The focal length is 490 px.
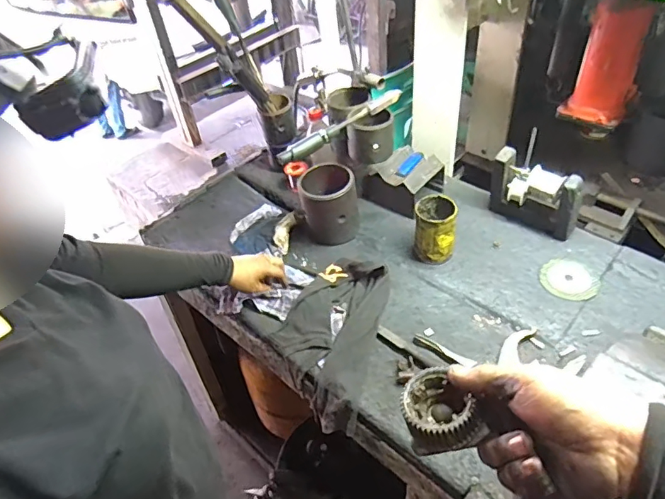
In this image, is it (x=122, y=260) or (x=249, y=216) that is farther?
(x=249, y=216)

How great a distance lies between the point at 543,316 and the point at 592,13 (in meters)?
0.60

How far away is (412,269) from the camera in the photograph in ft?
3.10

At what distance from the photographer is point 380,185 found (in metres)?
1.06

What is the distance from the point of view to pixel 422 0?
1060 mm

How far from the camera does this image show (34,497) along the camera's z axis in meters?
0.34

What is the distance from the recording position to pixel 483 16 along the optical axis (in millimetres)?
1298

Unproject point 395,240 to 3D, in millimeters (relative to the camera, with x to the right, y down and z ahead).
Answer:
(130, -19, 1012)

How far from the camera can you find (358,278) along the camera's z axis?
3.036ft

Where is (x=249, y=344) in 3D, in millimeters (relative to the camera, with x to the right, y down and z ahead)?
(-158, 181, 932)

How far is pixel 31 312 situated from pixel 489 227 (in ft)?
2.70

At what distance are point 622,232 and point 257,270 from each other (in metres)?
0.86

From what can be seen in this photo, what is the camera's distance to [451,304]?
88.4cm

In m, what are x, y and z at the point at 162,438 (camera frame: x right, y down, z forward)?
(-0.159, 0.178, 0.458)

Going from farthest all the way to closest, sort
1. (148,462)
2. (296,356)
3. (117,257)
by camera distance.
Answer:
(296,356)
(117,257)
(148,462)

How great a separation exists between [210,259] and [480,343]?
1.575ft

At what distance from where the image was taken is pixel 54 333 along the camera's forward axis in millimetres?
447

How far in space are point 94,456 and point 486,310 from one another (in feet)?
2.19

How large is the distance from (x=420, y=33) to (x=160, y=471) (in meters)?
1.02

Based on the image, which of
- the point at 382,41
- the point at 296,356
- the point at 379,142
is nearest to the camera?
the point at 296,356

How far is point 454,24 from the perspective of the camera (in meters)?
1.05

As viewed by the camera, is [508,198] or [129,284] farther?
[508,198]

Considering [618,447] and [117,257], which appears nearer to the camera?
[618,447]
